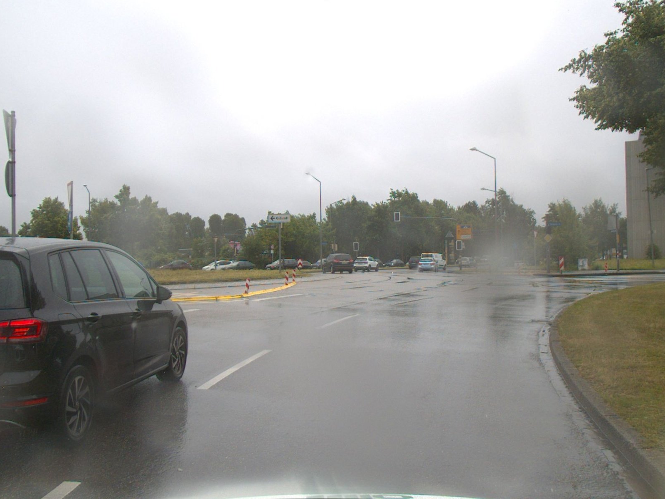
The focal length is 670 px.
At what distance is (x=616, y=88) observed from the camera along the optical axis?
40.3 feet

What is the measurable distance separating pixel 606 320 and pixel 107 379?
11.2 metres

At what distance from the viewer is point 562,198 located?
62.5 meters

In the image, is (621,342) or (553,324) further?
(553,324)

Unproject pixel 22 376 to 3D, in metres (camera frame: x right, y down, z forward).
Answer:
(-2.03, 0.79, 4.37)

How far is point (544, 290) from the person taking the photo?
43763 millimetres

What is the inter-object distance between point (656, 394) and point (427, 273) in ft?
198

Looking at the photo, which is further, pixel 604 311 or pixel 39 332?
pixel 604 311

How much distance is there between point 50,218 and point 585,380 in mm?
80512

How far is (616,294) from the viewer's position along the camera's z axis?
20.7 m

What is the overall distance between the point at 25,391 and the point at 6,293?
0.63 m

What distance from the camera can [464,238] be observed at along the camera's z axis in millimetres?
70037

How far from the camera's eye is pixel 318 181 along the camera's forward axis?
121 feet

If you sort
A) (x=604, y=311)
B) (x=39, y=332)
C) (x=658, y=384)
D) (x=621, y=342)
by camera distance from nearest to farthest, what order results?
(x=39, y=332), (x=658, y=384), (x=621, y=342), (x=604, y=311)

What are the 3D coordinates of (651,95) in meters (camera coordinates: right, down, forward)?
(5.48, -2.53, 11.59)

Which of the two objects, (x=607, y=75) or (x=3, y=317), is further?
(x=607, y=75)

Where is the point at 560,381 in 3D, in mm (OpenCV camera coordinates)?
(2687, 1488, 7971)

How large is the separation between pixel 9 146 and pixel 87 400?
8410 mm

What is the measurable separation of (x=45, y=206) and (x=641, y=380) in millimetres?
81320

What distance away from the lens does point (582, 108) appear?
1302 centimetres

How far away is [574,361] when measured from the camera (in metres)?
8.59

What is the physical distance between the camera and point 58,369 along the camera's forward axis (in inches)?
176

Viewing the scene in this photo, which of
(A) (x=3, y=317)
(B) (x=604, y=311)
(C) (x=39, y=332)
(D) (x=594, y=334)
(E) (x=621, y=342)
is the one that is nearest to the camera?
(A) (x=3, y=317)
